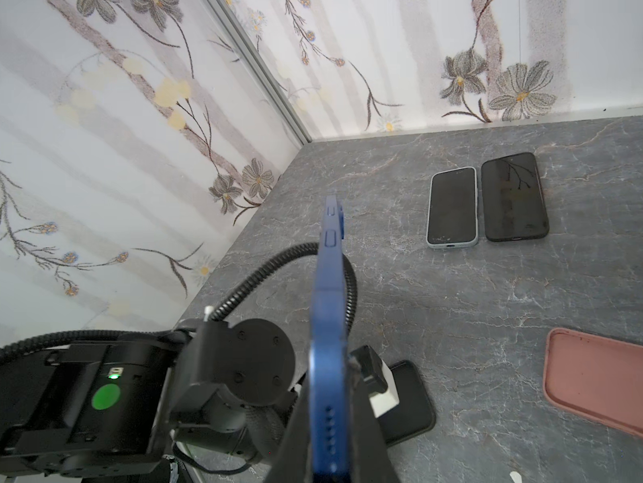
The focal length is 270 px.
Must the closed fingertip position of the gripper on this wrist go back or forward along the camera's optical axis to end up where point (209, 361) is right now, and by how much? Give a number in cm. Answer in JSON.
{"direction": "forward", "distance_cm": 8.8}

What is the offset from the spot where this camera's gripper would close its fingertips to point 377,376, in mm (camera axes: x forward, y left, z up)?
(128, -43, -55)

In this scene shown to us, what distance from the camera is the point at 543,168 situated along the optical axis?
0.397 m

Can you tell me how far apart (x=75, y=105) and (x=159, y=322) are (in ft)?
1.544

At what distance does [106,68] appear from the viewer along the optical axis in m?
0.554

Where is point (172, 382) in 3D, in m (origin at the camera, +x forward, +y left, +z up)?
(0.225, 0.118, -0.103)

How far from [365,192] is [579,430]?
1.475 ft

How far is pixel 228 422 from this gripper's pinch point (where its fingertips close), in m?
0.156

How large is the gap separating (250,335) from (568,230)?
1.307 ft

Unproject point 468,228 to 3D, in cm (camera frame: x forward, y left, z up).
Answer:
(40.0, -22.1, 1.9)

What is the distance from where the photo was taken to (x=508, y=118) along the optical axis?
1.670ft

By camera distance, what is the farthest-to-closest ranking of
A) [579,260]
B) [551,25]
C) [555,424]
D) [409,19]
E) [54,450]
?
[409,19] > [551,25] > [579,260] > [555,424] > [54,450]

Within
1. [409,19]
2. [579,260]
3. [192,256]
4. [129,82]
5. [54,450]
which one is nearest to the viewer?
[54,450]

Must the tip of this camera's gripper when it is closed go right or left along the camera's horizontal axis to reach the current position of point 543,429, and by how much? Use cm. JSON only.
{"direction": "right", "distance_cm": 21.1}

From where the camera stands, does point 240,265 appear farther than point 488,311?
Yes

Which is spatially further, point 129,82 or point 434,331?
point 129,82

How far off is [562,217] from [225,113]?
29.51 inches

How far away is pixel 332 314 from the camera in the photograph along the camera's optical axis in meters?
0.068

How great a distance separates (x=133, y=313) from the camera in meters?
0.668

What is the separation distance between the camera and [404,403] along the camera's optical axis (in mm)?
333

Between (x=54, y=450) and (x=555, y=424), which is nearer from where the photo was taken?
(x=54, y=450)

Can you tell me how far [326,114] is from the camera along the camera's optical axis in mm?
777

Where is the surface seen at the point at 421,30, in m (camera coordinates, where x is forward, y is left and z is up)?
(0.482, -0.185, 0.364)

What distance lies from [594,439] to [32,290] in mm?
854

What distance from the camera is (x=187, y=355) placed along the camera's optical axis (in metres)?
0.198

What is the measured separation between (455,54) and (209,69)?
0.568 meters

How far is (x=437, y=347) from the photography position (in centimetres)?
34.9
